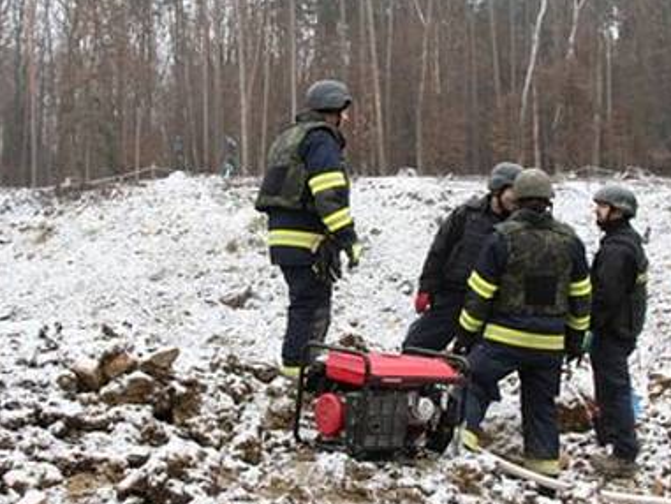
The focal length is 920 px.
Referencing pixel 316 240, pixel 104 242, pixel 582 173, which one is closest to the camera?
pixel 316 240

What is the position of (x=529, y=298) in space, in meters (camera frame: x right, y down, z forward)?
(1.17, 0.28, 5.57)

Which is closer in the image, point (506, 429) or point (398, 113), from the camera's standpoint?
point (506, 429)

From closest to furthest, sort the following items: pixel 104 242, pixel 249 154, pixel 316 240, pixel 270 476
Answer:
pixel 270 476 → pixel 316 240 → pixel 104 242 → pixel 249 154

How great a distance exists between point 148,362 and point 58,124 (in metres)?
27.6

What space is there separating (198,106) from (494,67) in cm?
1226

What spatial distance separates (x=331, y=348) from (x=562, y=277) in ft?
4.92

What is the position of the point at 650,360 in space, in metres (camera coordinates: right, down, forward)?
(3.52, 1.21, 10.22)

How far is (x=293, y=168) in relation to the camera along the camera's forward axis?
565cm

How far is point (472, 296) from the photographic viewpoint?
18.5 feet

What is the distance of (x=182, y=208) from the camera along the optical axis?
58.9ft

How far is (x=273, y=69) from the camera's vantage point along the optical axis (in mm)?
36963

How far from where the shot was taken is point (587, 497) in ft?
16.5

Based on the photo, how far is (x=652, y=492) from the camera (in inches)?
221

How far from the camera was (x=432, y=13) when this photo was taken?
113 feet

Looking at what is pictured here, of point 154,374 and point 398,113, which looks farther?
point 398,113

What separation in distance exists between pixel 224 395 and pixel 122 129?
29288 millimetres

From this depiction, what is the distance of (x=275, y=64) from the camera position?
37315 millimetres

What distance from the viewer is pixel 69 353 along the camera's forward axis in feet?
17.7

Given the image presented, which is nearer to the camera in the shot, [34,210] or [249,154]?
[34,210]

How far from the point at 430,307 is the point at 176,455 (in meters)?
2.57

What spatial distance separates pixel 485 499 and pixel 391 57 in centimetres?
3028

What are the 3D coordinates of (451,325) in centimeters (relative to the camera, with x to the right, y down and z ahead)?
(83, 52, 655)
